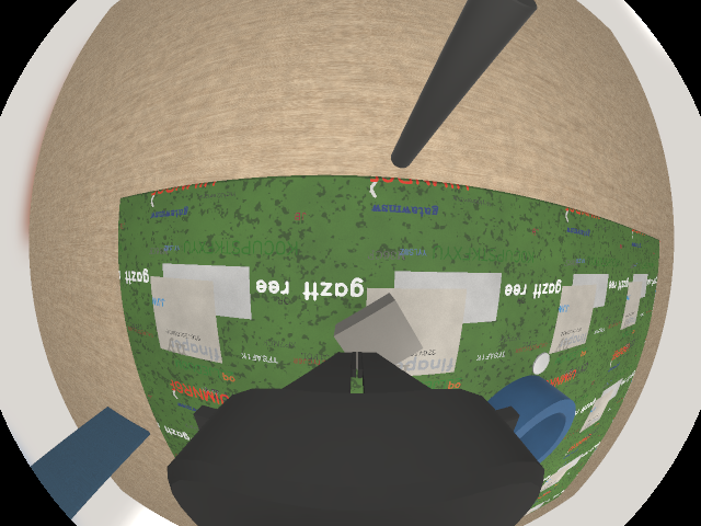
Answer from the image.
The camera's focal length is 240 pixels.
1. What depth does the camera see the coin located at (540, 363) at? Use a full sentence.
The range from the camera to the coin located at (540, 363) is 15.6cm.
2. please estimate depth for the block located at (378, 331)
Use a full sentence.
From where the picture was taken, the block located at (378, 331) is about 13.2cm away.
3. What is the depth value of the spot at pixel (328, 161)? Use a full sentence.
The spot at pixel (328, 161) appears at a camera distance of 91.6cm.
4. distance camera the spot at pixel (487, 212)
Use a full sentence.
The spot at pixel (487, 212) has a depth from the camera of 14.7cm.
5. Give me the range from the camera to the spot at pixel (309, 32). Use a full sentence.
The camera sees the spot at pixel (309, 32) at a depth of 84.3cm.
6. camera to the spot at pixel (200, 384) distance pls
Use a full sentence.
The spot at pixel (200, 384) lies at roughly 15.8cm from the camera.
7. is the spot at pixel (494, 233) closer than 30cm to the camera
yes
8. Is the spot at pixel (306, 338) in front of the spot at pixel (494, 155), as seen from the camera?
yes
